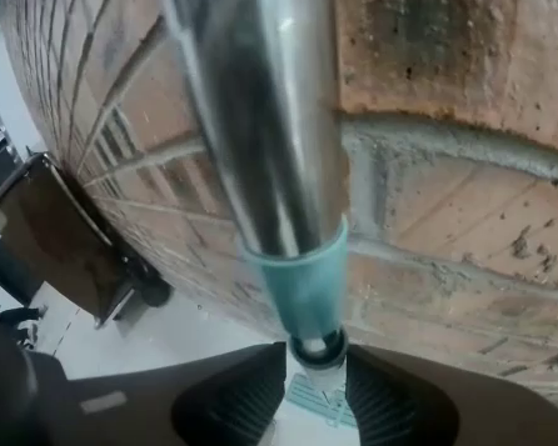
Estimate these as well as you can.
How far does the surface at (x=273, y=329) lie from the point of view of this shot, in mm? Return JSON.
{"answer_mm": 424}
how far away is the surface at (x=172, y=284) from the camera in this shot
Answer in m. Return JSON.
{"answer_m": 1.024}
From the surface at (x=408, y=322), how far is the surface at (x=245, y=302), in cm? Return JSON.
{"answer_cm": 30.0}
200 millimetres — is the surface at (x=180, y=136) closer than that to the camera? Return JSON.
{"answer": true}
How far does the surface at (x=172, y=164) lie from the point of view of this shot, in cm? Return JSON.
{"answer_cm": 14.3}
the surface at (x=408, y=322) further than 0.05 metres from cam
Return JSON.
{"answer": true}
